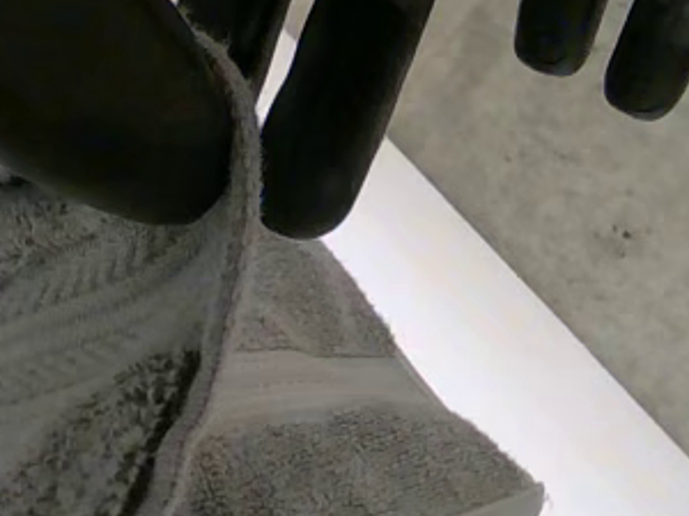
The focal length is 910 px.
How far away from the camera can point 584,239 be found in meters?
0.68

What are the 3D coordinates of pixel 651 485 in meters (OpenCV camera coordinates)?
(0.189, 0.141, 0.564)

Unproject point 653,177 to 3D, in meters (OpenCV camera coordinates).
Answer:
(0.215, -0.056, 0.651)

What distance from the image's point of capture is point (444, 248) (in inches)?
24.74

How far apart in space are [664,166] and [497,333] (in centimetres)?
18.4

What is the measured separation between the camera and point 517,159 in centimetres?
69.5

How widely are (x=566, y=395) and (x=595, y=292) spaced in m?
0.12

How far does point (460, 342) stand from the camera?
52.5 centimetres

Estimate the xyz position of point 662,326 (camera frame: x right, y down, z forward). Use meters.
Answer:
(0.224, 0.049, 0.652)

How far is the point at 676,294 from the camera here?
647 millimetres

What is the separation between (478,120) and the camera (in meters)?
0.71

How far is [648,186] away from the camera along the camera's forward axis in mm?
652

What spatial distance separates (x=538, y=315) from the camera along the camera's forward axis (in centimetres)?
65.7

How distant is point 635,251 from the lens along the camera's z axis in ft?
2.16
